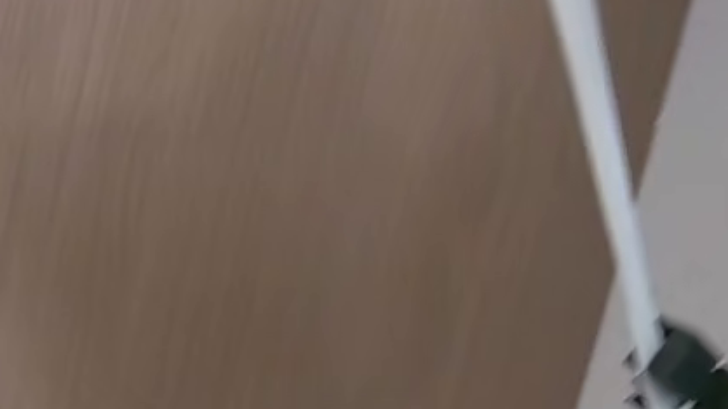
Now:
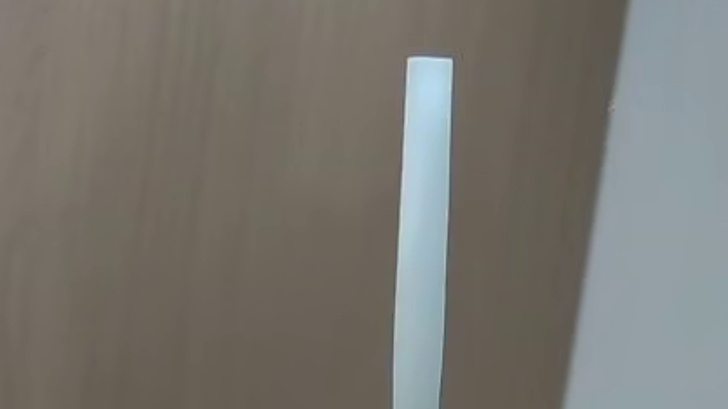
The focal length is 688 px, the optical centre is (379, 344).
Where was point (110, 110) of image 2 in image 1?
[222, 40]
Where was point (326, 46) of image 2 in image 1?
[401, 14]
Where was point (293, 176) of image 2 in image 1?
[359, 122]
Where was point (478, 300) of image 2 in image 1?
[506, 264]
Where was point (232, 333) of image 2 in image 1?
[293, 247]
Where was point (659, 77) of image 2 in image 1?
[698, 86]
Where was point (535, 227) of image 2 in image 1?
[566, 208]
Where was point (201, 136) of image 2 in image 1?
[289, 74]
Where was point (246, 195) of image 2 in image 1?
[319, 131]
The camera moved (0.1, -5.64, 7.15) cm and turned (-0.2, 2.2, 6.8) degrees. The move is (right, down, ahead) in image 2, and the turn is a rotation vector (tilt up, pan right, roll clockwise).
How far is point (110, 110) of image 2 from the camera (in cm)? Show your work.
In image 1: (222, 40)
Lens distortion: small
With the camera's turn undone = (222, 40) rotated by (0.2, -2.2, -6.8) degrees = (158, 56)
Parallax in y = 56 - 110 = -54 px
Pixels from centre = 56 - 344 = -288 px
Depth = (focal length × move down - pixels from centre × move ahead) / parallax = (688 × (-5.64) - (-288) × 7.15) / (-54) = (-3880.32 - (-2059.2)) / (-54) = -1821.12 / (-54) = 33.7 cm
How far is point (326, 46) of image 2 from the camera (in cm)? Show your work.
In image 1: (401, 14)
Lens distortion: small
With the camera's turn undone = (401, 14) rotated by (0.2, -2.2, -6.8) degrees = (335, 12)
Parallax in y = 12 - 46 = -34 px
Pixels from centre = 12 - 344 = -332 px
Depth = (focal length × move down - pixels from centre × move ahead) / parallax = (688 × (-5.64) - (-332) × 7.15) / (-34) = (-3880.32 - (-2373.8)) / (-34) = -1506.52 / (-34) = 44.3 cm
